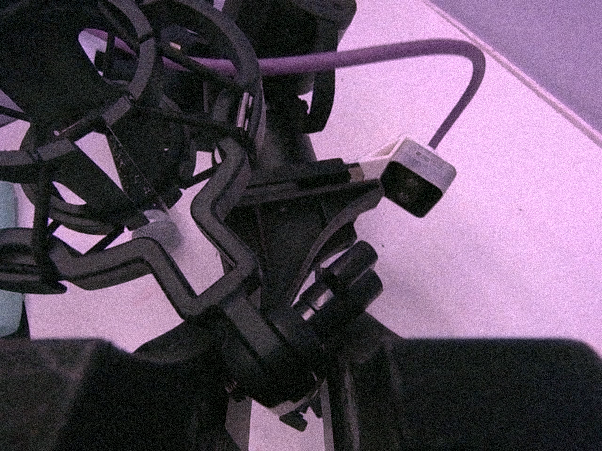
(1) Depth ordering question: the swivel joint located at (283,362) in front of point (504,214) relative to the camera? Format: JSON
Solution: {"answer": true}
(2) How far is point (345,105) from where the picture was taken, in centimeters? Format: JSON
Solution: {"answer_cm": 52.2}
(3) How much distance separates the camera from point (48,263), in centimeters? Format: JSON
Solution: {"answer_cm": 9.3}
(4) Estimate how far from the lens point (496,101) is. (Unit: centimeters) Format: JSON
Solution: {"answer_cm": 49.5}
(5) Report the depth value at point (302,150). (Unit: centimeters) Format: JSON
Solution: {"answer_cm": 24.8}
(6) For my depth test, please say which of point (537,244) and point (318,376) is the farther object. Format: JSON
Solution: {"answer": "point (537,244)"}
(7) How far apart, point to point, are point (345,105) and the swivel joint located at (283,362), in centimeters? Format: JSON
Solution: {"answer_cm": 49.0}
